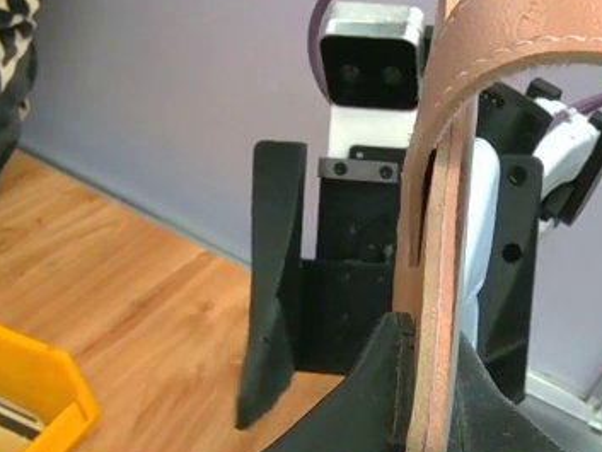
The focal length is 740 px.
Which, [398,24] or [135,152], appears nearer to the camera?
[398,24]

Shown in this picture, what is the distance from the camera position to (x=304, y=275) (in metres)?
0.32

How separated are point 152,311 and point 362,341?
58.6 centimetres

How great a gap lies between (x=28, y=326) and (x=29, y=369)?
12.6 cm

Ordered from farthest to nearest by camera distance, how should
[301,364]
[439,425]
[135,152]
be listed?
1. [135,152]
2. [301,364]
3. [439,425]

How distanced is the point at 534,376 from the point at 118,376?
1.755 feet

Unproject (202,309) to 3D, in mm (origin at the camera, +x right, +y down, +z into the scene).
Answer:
(-111, 98, 897)

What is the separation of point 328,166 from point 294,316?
0.227 ft

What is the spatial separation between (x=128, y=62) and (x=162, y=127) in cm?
9.3

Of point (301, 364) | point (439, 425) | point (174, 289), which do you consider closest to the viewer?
point (439, 425)

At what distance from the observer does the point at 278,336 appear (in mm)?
273

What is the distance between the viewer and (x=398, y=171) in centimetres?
31.6

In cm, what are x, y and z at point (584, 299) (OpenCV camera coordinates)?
(36.6, 9.5, 90.5)

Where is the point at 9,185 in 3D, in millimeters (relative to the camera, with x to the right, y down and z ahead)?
(-351, -50, 985)

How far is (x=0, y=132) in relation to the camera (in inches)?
33.48

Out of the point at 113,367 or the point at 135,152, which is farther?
the point at 135,152

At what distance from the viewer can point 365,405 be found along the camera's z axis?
0.10m

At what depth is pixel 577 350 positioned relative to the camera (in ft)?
3.07

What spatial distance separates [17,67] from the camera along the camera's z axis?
837 millimetres

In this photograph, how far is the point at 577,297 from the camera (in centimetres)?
90.8

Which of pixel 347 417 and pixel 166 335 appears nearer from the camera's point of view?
pixel 347 417

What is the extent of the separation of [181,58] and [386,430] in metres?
0.95

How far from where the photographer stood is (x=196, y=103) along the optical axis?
3.314ft
